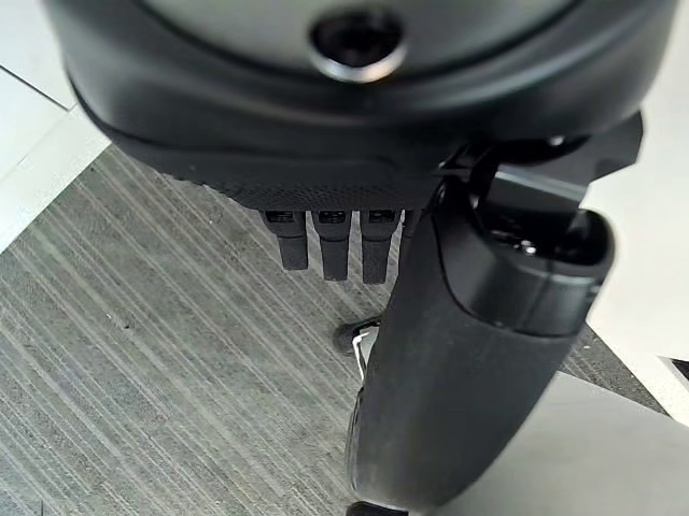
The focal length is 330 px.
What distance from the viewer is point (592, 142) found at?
55 millimetres

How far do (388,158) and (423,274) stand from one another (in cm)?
2.2

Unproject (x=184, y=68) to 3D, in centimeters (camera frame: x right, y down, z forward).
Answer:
(-2.5, -2.8, 4.6)

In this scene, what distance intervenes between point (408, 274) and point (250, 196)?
51 mm

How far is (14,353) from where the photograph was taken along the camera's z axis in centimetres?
54.7

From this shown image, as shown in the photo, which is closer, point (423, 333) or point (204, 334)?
point (423, 333)

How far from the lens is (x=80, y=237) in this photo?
547 millimetres

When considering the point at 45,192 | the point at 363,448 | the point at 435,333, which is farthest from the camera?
the point at 45,192

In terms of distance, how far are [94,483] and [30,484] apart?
0.119 metres

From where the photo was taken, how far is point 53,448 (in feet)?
1.799

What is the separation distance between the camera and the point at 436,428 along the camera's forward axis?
0.070 metres

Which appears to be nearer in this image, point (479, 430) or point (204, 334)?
point (479, 430)

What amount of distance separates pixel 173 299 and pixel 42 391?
0.276 m

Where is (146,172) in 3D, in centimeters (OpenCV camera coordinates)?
(-35.8, -16.3, 54.9)

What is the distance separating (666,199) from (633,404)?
9.78 inches

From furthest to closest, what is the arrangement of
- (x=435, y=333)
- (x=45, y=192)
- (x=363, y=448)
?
(x=45, y=192) > (x=363, y=448) > (x=435, y=333)

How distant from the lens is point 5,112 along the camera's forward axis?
395 millimetres

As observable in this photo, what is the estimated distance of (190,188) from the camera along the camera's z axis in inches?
21.66

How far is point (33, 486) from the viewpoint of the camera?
54.9 cm

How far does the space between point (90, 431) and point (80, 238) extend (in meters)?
0.327

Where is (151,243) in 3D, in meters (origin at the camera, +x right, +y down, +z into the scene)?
(-0.351, -0.044, 0.549)

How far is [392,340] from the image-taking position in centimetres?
7.2

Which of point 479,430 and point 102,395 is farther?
point 102,395
